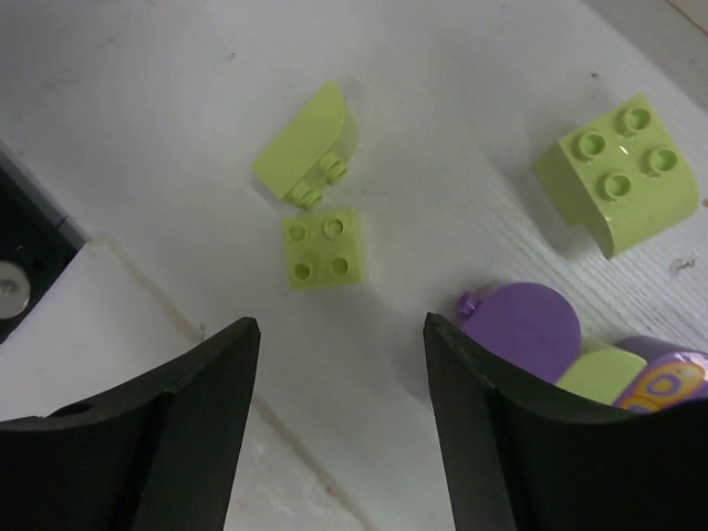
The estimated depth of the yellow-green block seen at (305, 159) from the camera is seven inches.
